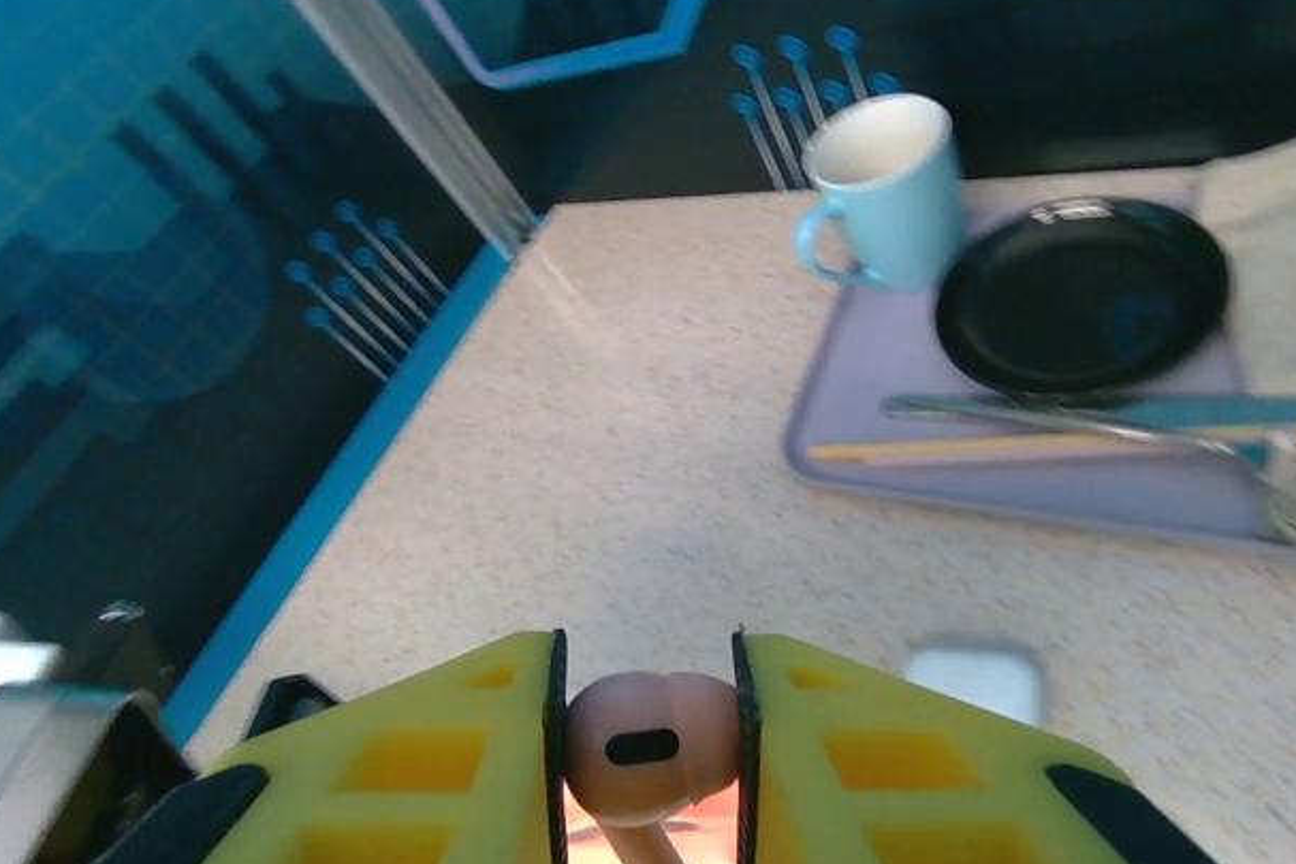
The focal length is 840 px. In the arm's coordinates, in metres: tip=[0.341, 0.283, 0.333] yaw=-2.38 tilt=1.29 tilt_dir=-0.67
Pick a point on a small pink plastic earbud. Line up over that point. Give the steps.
Small pink plastic earbud: at (648, 734)
Where the gripper would land: (651, 679)
Offset right in the picture: about 0.002 m
Offset up in the picture: about -0.009 m
Picture right, in the arm's axes = (cos(yaw), sin(yaw)) = (cos(-2.38), sin(-2.38)) = (-0.724, -0.690)
Picture up, in the arm's axes = (-sin(yaw), cos(yaw)) = (0.690, -0.724)
Move = offset right * picture right + offset up * picture up = 0.002 * (-0.724, -0.690) + (-0.009) * (0.690, -0.724) = (-0.008, 0.005) m
Target = tip + move = (0.341, 0.283) + (-0.008, 0.005) = (0.333, 0.288) m
Distance to move = sqrt((-0.008)^2 + 0.005^2) = 0.009 m
Already lined up (within 0.02 m)? 0.009 < 0.02, so yes
